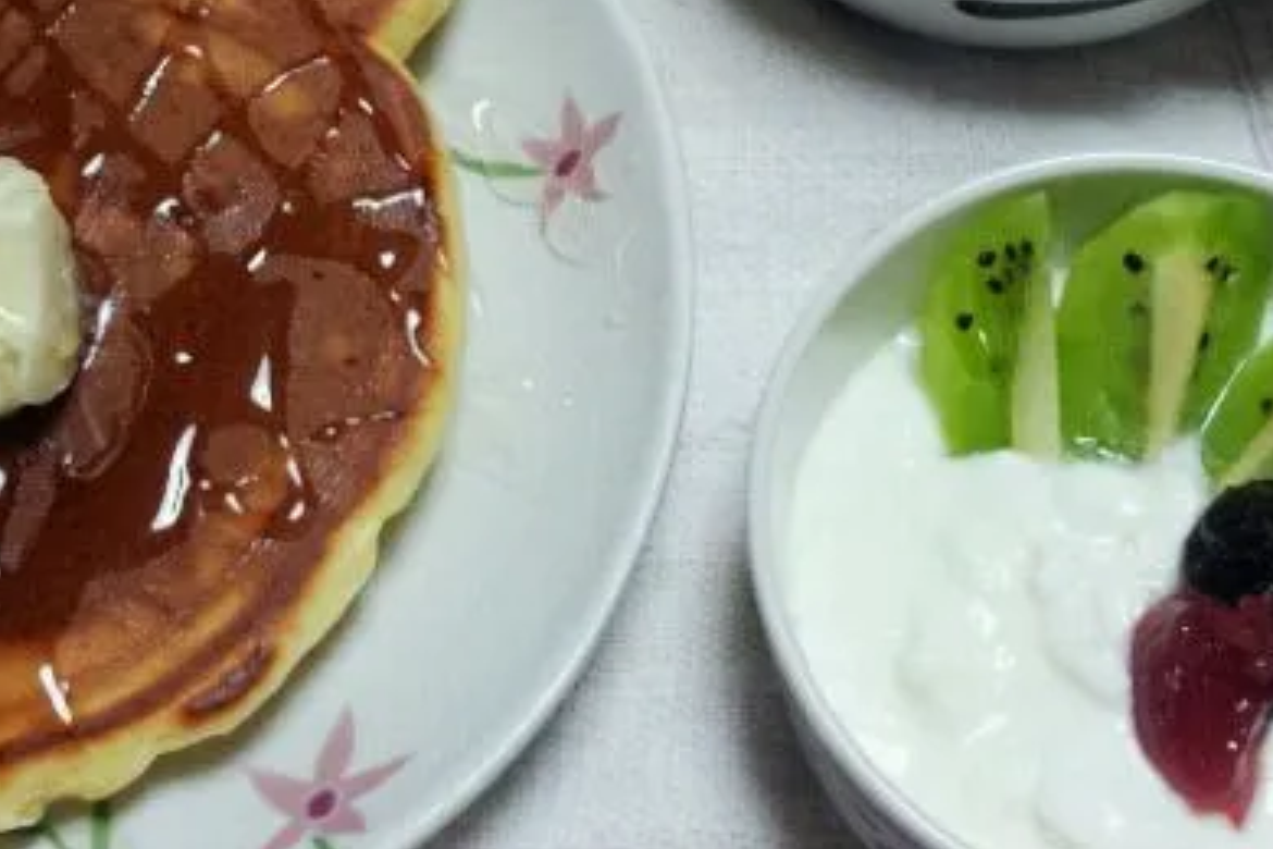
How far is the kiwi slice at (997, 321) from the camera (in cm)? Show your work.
Opposite edges: (987, 203), (996, 451)
Physical size ≈ 3.4 cm
Size in pixels = √((996 − 987)² + (451 − 203)²) = 248 px
Focal length ≈ 2420 px
Depth = focal length × physical size / size in pixels = 2420 × 3.4 / 248 = 33.2 cm
